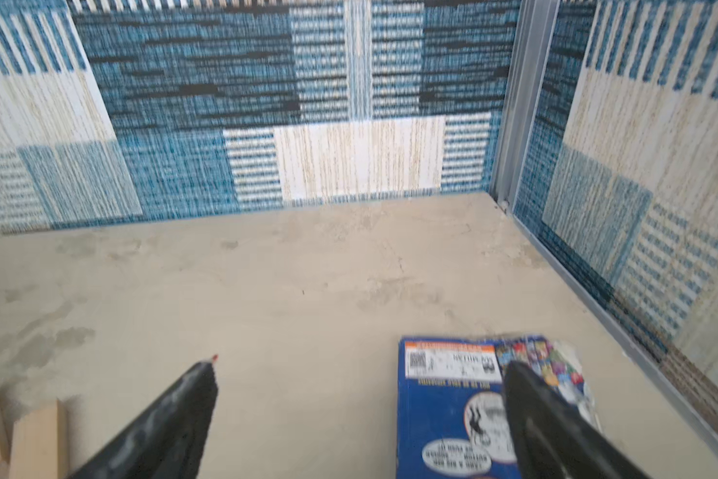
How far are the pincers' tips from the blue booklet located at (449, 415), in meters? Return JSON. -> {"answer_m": 0.156}
